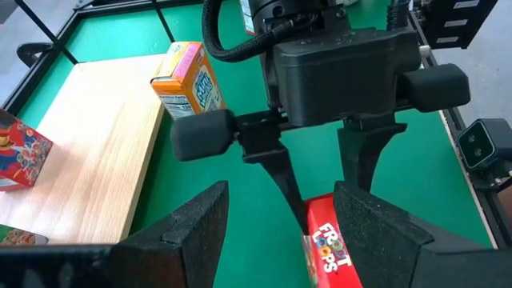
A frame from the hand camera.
**What's the horizontal offset of the red box at (x=26, y=146) from the tool tip in this view? (in cm) Positive means right.**
-30.9

**what's the forward distance to the red box at (x=26, y=146) from the fingertips along the approach axis
(in cm)**
21.1

